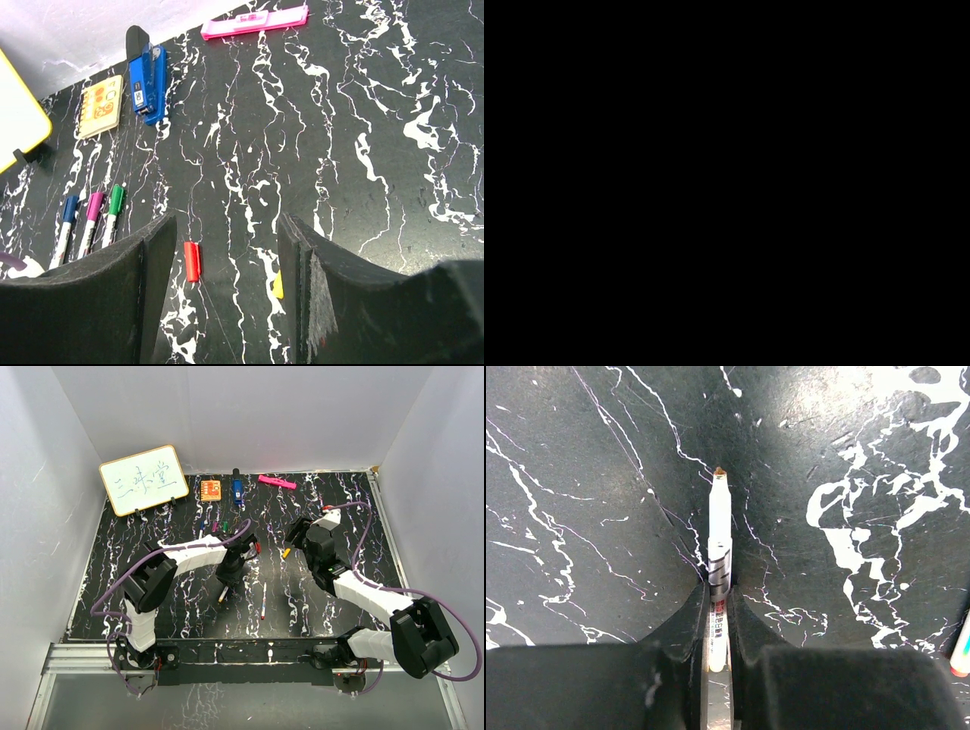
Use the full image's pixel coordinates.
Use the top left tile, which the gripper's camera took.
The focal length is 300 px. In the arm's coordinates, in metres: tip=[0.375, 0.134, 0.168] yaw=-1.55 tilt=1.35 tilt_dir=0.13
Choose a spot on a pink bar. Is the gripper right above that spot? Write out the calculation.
Pink bar: pixel (255, 20)
Where the gripper would land: (302, 266)
Offset right in the picture ≈ -0.026 m
Offset up in the picture ≈ 0.329 m
Picture right, in the arm's axes = (cos(yaw), sin(yaw)) = (cos(-1.55), sin(-1.55)) = (0.021, -1.000)
Picture up, in the arm's axes = (-sin(yaw), cos(yaw)) = (1.000, 0.021)
Move = offset right × picture right + offset up × picture up = -0.026 × (0.021, -1.000) + 0.329 × (1.000, 0.021) = (0.328, 0.033) m
New position = tip + move = (0.375, 0.134) + (0.328, 0.033) = (0.703, 0.167) m
Distance to move = √(0.328² + 0.033²) = 0.330 m
Lined up (within 0.02 m)? 0.330 ≥ 0.02, so no
